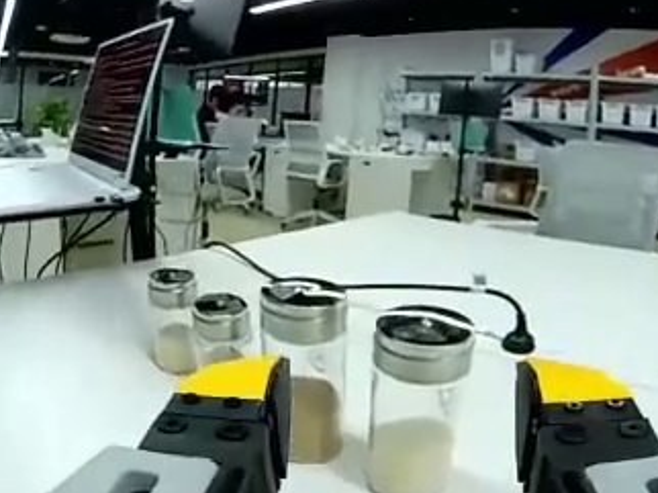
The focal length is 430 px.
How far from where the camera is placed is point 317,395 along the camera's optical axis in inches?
10.64

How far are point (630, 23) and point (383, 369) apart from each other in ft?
17.928

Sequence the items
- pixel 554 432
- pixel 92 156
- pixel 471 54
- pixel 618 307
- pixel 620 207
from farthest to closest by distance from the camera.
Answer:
pixel 471 54 > pixel 620 207 > pixel 92 156 > pixel 618 307 > pixel 554 432

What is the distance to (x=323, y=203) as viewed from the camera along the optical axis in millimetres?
4110

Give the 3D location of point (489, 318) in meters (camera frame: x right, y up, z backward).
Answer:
(0.201, -0.097, -0.524)

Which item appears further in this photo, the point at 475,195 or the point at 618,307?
the point at 475,195

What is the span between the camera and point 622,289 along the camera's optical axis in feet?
1.947

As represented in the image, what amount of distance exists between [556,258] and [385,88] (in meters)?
4.962

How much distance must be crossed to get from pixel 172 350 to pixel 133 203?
28.3cm

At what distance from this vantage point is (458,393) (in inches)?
8.82

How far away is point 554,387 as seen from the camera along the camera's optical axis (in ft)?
0.293

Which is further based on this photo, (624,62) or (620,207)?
(624,62)

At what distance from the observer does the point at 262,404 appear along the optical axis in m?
0.087

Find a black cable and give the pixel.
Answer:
(389, 285)

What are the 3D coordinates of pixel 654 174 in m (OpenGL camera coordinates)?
(1.013, 0.186, -1.059)

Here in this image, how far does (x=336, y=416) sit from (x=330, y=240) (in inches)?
24.77

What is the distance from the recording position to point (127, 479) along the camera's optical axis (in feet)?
0.193

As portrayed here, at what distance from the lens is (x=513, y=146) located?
4.865 m
